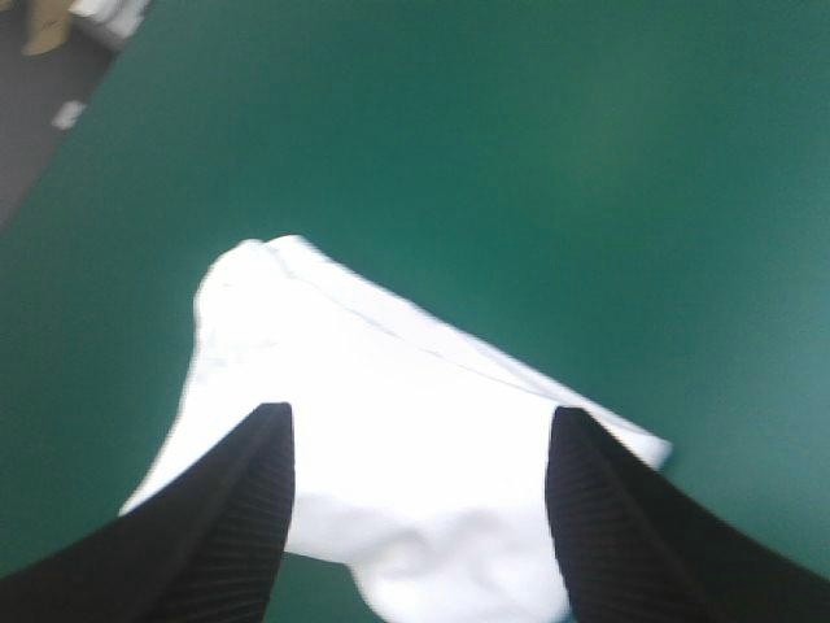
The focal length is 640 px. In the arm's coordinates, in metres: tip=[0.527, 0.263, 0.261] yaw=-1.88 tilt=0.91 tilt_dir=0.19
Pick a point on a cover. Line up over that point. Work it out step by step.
Cover: at (376, 415)
Where the gripper would land: (639, 509)
Error right in the picture ≈ -0.122 m
Error up in the picture ≈ 0.045 m
Picture right, in the arm's axes = (cos(yaw), sin(yaw)) = (cos(-1.88), sin(-1.88)) = (-0.304, -0.953)
Picture up, in the arm's axes = (-sin(yaw), cos(yaw)) = (0.953, -0.304)
Move = error right × picture right + error up × picture up = -0.122 × (-0.304, -0.953) + 0.045 × (0.953, -0.304) = (0.080, 0.103) m
Target = tip + move = (0.527, 0.263) + (0.080, 0.103) = (0.607, 0.366) m
Length of the move = √(0.080² + 0.103²) = 0.130 m
Already lined up (within 0.02 m)? 0.130 ≥ 0.02, so no
